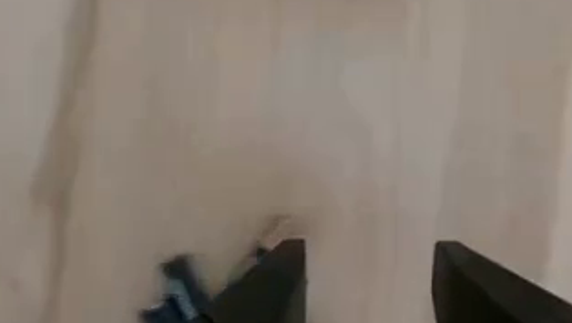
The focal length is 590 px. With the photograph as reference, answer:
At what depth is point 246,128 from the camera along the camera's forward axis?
0.225 meters

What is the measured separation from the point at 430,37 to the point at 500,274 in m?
0.159

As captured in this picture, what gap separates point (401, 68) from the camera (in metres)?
0.228

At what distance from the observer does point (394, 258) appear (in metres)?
0.228

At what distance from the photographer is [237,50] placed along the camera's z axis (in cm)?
22.5

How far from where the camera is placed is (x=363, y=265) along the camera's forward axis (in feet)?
0.745

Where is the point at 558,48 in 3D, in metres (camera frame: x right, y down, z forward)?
(0.110, -0.046, 0.231)

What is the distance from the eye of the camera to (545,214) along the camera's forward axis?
0.231 metres

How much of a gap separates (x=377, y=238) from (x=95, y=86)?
12.1 centimetres

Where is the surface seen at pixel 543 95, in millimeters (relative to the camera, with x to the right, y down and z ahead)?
(104, -26, 231)

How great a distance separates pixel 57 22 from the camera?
0.221 metres

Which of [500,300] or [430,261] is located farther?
[430,261]

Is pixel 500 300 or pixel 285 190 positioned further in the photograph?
pixel 285 190

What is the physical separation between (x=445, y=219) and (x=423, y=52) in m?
0.067

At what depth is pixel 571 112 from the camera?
0.231m

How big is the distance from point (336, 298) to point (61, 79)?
0.434 ft

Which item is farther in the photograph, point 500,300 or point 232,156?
point 232,156

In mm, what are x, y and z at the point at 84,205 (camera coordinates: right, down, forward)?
(-74, 16, 222)

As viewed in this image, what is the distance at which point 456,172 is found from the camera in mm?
229

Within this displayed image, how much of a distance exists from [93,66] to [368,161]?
110 mm

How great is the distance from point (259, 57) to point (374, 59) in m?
0.044
